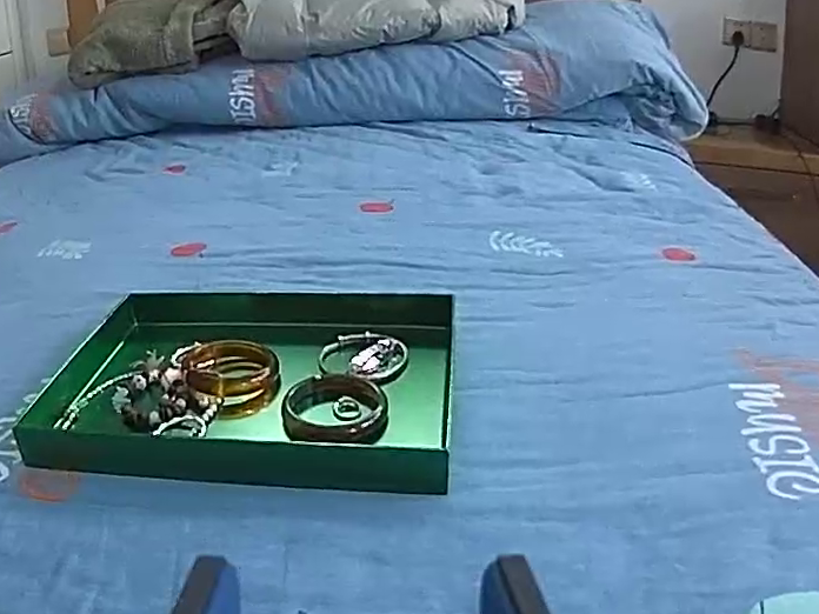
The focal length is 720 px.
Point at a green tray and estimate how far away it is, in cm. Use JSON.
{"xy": [250, 447], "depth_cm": 44.3}
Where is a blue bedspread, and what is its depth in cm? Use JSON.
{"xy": [726, 485], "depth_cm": 42.4}
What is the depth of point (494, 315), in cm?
64.7
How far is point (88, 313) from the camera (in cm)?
69.4
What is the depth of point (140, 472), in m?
0.47
